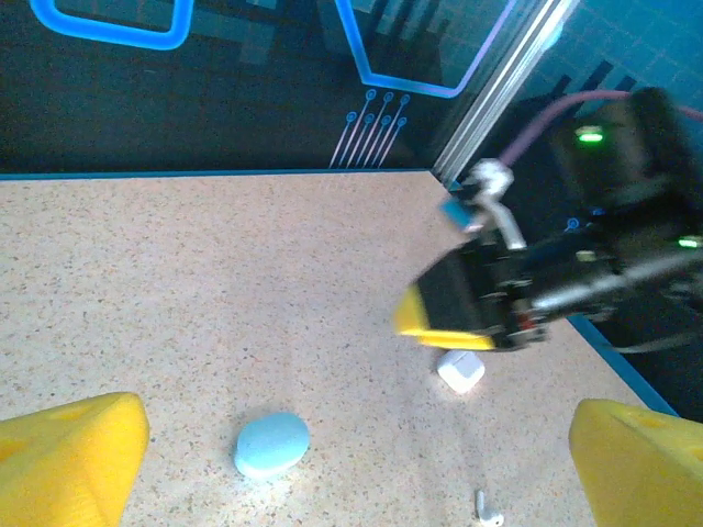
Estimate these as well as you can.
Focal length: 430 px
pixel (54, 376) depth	32 centimetres
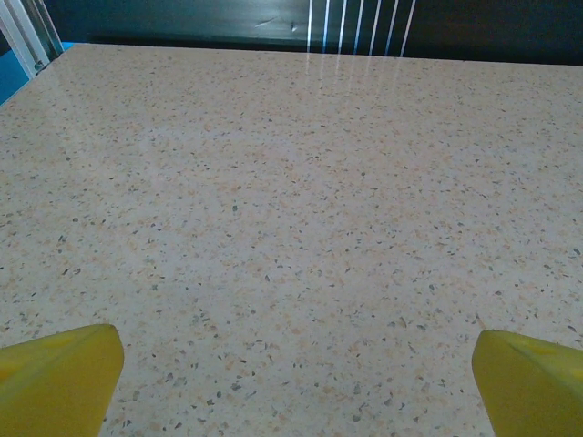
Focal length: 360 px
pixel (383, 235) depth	22 centimetres
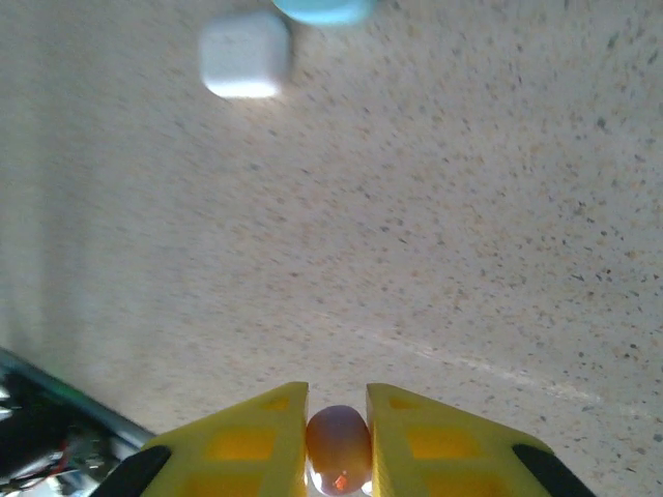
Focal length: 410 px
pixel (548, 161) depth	18 centimetres
